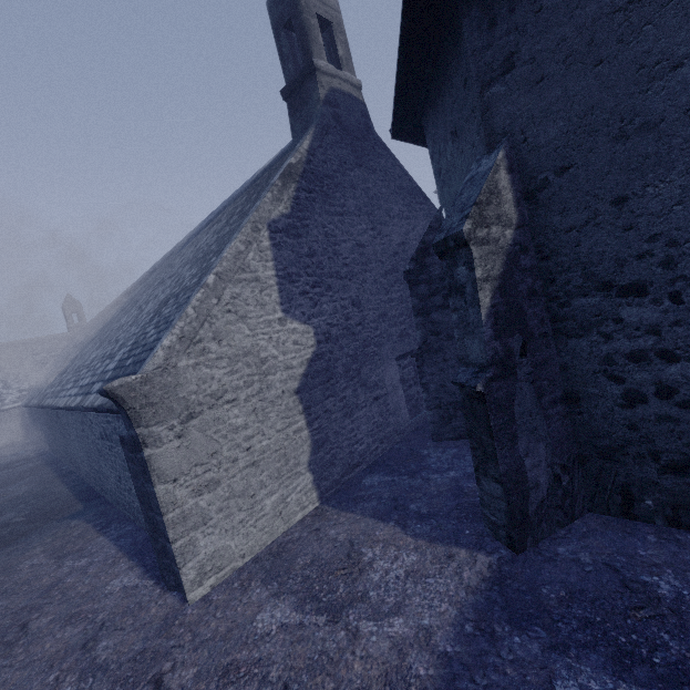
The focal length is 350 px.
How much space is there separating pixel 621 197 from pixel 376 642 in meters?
5.51

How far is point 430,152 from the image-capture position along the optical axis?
7.74 metres

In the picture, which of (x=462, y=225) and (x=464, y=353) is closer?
(x=462, y=225)

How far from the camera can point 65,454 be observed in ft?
50.2

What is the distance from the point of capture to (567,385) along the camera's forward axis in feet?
15.4

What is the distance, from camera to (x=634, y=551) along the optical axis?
13.3ft

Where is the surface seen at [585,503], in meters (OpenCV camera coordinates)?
(3.30, 2.17, 4.83)

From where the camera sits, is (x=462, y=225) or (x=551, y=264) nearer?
(x=462, y=225)

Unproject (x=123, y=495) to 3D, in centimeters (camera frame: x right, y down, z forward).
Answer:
(-520, 353, 840)

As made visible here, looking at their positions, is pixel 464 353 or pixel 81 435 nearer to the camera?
pixel 464 353

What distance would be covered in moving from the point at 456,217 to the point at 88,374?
1196 centimetres

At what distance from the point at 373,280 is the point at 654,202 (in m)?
6.06

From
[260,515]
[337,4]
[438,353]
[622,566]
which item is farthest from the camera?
[337,4]

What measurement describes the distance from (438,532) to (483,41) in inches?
263

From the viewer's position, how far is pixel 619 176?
152 inches

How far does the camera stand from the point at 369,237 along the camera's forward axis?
30.6 feet

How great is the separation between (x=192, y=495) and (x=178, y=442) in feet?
2.66

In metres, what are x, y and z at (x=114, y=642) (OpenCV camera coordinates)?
(-3.03, 3.91, 4.71)

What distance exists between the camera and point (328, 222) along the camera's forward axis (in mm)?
8216

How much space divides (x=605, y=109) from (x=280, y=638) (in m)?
6.95

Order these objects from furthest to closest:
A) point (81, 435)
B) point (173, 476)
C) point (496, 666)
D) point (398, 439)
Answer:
1. point (81, 435)
2. point (398, 439)
3. point (173, 476)
4. point (496, 666)

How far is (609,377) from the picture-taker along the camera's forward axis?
171 inches

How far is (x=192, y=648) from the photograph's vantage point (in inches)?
169
